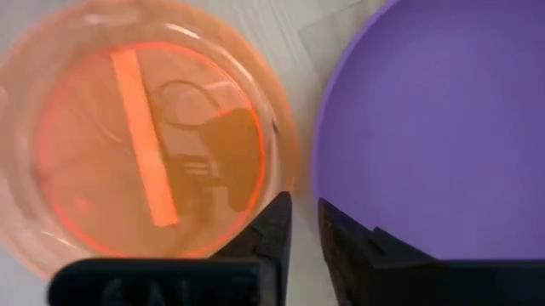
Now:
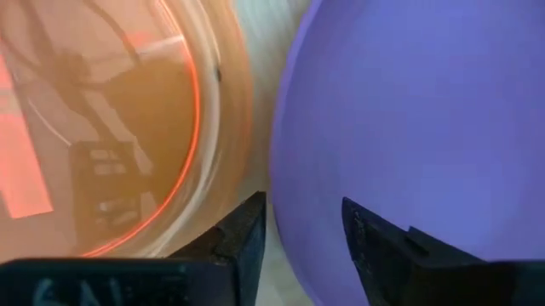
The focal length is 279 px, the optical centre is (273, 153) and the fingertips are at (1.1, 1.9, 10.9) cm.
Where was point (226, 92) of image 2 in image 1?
[281, 140]
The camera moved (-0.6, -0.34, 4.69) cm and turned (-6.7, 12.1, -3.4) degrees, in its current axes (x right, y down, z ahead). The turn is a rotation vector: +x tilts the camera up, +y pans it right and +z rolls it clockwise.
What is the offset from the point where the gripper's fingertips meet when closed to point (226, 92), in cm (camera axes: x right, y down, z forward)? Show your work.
Same point in image 1: (281, 140)
Lens distortion: small
With the camera's turn undone = (281, 140) rotated by (6.7, -12.1, 3.4) degrees = (223, 105)
Disparity in y = 105 − 92 = 13 px
Pixels from centre = 105 − 153 = -48 px
Depth = (focal length × move down − pixels from centre × move ahead) ÷ disparity = (279 × (-0.34) − (-48) × 4.69) ÷ 13 = (-94.86 − (-225.12)) ÷ 13 = 130.26 ÷ 13 = 10.0 cm
Right of the camera = (x − centre x) × depth ÷ focal length = (226 − 273) × 10.0 ÷ 279 = -1.7 cm
Down from the camera = (y − centre y) × depth ÷ focal length = (92 − 153) × 10.0 ÷ 279 = -2.2 cm
Offset = (right, down, depth) − fingertips = (-1.7, -2.2, 10.0) − (1.1, 1.9, 10.9) = (-2.8, -4.1, -0.9) cm
If I closed now, would that point be between the fingertips? no
